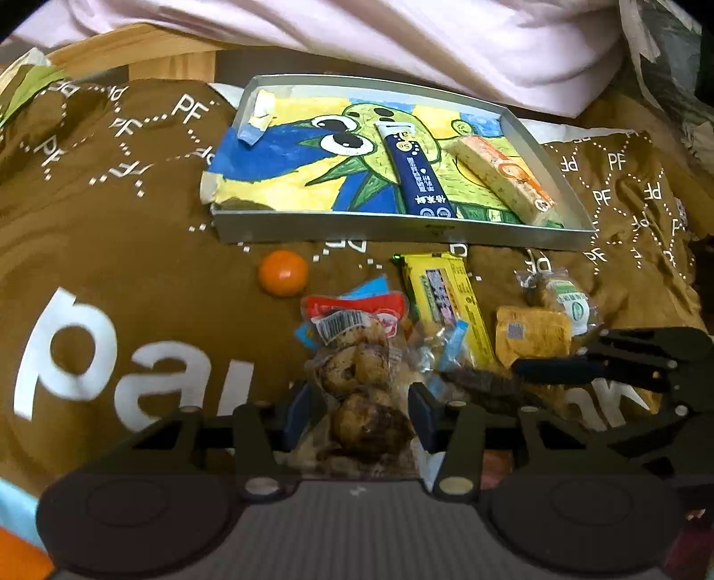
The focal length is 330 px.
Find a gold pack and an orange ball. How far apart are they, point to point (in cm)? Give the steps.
Gold pack: pixel (530, 334), depth: about 21.5 cm
Orange ball: pixel (282, 272), depth: about 20.4 cm
Difference in the image plane: about 17.6 cm
Depth difference = 21.5 - 20.4 = 1.1 cm
Distance = sqrt(difference in the image plane^2 + depth difference^2) = sqrt(17.6^2 + 1.1^2) = 17.6 cm
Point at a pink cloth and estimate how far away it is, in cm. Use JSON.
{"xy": [401, 39], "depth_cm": 30.3}
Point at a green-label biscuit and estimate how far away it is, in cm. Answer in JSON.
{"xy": [563, 299], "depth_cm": 22.5}
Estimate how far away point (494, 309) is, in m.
0.24
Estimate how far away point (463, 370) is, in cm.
18.9
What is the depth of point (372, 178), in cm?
28.8
